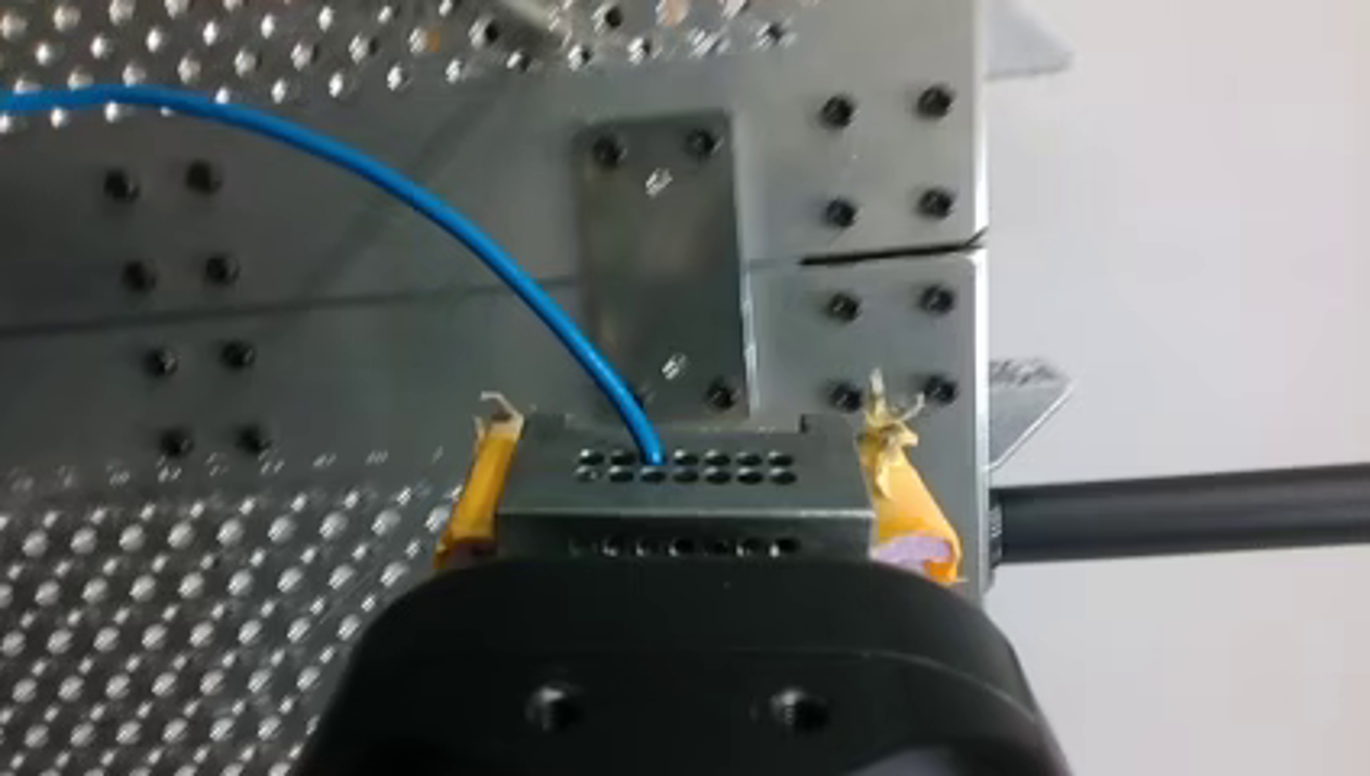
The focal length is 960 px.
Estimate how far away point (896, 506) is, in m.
0.123
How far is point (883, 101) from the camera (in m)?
0.309
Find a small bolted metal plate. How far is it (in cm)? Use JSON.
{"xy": [654, 166], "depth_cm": 31.5}
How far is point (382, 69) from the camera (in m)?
0.320
